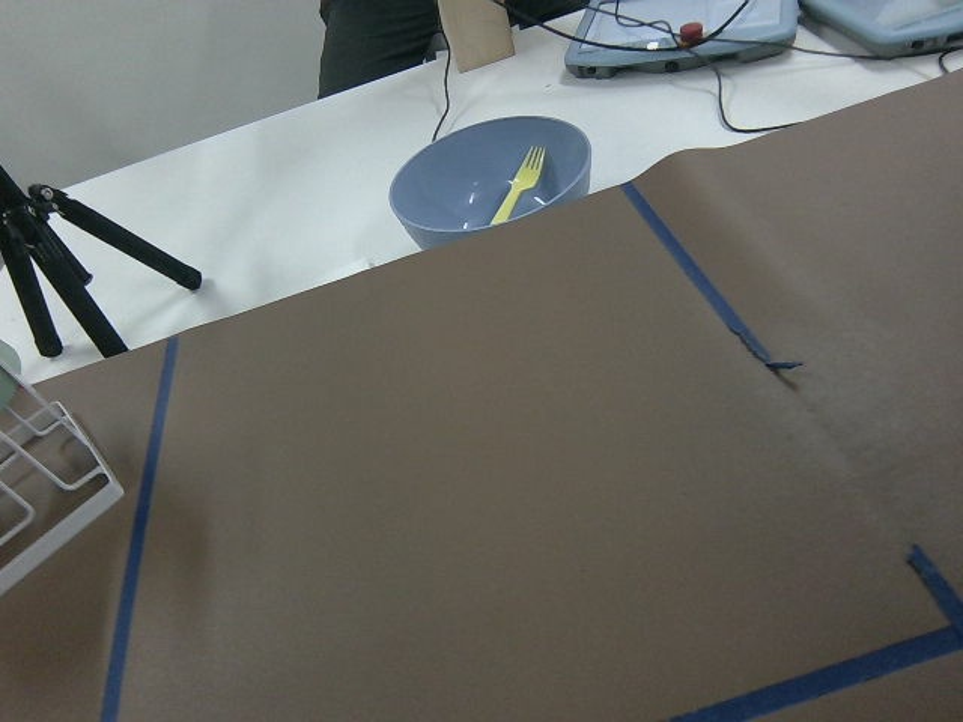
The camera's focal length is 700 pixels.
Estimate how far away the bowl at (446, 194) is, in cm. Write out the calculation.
True size ≈ 19.6 cm
Opposite edges: (391, 207), (588, 140)
Size in the image = sqrt((588 - 391)^2 + (207 - 140)^2) = 208 px
Depth = focal length * true size / size in the image = 700 * 19.6 / 208 = 66.0 cm
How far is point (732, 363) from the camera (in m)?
0.42
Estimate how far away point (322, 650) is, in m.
0.36
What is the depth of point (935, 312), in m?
0.41
